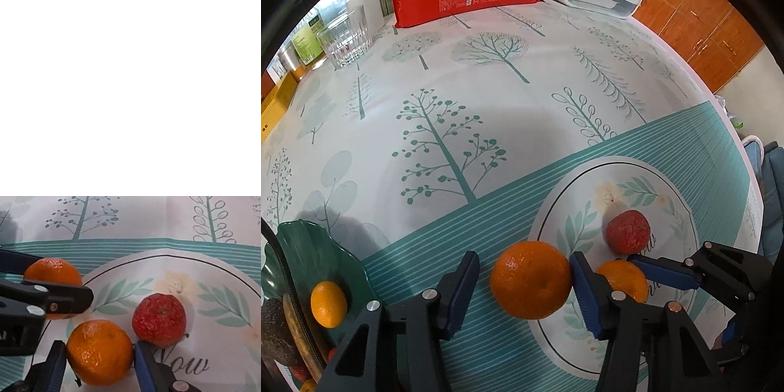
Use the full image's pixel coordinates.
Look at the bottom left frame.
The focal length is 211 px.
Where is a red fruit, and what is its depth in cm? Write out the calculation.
Pixel: (159, 319)
Opposite edges: (155, 346), (163, 294)
Size in pixels = √((163 − 155)² + (346 − 294)²) = 53 px
True size ≈ 3.1 cm
Distance from the camera = focal length × true size / size in pixels = 211 × 3.1 / 53 = 12.3 cm
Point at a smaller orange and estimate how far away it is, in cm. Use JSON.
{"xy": [99, 354], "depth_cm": 10.5}
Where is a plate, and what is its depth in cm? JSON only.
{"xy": [254, 364], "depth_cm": 10.5}
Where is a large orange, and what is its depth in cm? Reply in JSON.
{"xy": [53, 269], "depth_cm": 14.1}
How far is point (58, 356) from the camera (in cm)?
10.4
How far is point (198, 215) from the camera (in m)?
0.171
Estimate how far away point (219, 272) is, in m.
0.142
